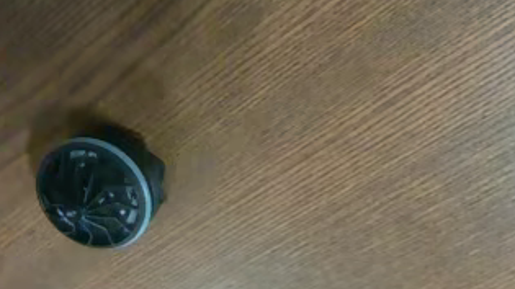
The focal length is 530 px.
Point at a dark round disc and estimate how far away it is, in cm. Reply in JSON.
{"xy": [94, 188], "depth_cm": 22.4}
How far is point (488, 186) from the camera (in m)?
0.223
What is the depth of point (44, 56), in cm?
23.5
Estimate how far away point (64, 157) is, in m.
0.222
